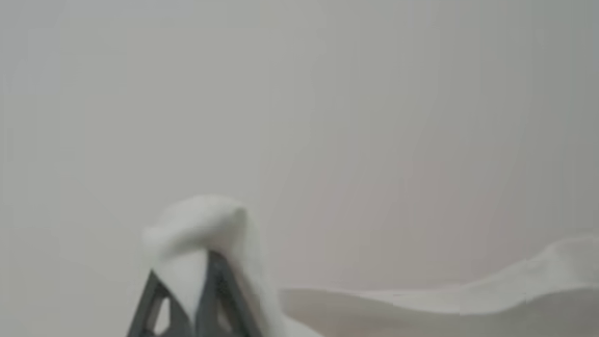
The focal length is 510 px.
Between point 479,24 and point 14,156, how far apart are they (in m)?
0.349

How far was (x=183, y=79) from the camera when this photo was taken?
356mm

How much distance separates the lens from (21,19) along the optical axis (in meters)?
0.321

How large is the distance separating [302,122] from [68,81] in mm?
169

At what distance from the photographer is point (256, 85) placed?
378 mm

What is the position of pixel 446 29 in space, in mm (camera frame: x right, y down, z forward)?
(103, -100, 403)

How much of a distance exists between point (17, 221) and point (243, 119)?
0.581 ft

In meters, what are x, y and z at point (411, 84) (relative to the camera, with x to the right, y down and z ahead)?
(0.079, -0.061, 0.403)

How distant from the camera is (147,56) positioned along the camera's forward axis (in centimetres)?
34.9

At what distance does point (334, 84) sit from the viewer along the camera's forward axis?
0.392m

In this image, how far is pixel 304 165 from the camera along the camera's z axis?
0.391 metres

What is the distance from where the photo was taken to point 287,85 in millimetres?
384

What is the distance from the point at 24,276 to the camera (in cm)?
32.6

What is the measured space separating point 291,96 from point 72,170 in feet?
0.547

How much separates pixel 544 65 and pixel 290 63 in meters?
0.194

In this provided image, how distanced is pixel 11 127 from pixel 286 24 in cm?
21.1

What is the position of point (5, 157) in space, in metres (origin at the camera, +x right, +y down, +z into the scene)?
(-0.204, -0.009, 0.327)

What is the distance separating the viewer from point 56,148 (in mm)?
331
